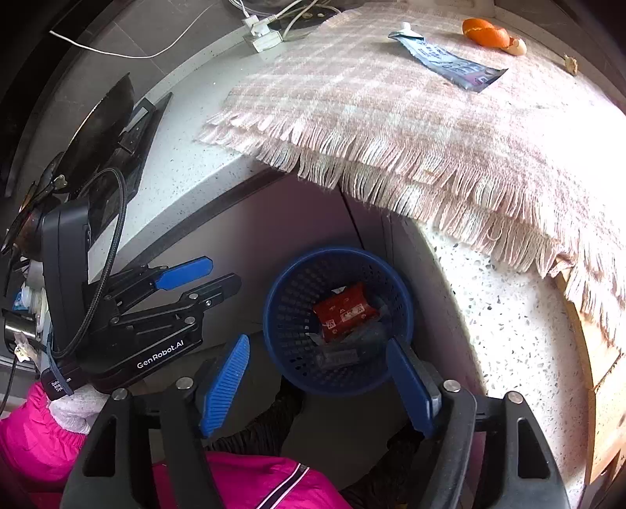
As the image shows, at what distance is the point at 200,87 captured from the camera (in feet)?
1.089

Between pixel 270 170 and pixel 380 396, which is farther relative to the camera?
pixel 380 396

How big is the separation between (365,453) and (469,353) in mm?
742

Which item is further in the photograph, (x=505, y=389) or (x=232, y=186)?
(x=232, y=186)

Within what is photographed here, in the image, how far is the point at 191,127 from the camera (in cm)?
26.9

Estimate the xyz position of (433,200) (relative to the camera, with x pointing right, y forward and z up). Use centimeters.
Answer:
(7.1, 13.0, 4.3)

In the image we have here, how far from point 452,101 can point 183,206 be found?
28.3cm

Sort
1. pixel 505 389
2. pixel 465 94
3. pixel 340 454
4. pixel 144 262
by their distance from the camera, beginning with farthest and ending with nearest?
pixel 340 454 > pixel 144 262 > pixel 465 94 > pixel 505 389

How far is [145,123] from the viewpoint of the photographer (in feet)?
1.173

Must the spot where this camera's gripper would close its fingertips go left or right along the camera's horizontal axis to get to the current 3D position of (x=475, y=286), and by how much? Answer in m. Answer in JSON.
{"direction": "right", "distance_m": 0.087}

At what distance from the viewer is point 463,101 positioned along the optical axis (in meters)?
0.131

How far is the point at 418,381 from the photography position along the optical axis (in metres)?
0.075

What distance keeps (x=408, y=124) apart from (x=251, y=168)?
6.03 inches

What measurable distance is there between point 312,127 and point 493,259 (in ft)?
0.564

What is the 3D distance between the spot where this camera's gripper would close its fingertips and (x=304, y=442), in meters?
0.769

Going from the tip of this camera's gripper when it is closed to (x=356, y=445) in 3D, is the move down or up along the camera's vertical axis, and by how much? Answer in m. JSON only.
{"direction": "down", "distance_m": 0.523}

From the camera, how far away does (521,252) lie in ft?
0.326

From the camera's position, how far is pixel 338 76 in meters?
0.187

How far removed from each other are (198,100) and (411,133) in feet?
1.241

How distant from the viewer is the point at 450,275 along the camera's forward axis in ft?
0.393

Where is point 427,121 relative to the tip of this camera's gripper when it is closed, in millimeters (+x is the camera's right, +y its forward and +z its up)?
(80, 8, 145)

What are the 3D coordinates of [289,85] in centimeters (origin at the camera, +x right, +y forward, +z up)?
(-2.9, 20.5, 20.2)

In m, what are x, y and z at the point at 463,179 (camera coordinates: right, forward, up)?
(0.090, 0.120, 0.057)

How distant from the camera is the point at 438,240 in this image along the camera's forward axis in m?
0.127

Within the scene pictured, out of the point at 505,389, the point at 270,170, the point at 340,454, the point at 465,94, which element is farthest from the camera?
the point at 340,454

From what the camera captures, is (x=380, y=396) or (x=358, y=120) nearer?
(x=358, y=120)

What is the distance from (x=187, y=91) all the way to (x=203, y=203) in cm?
36.5
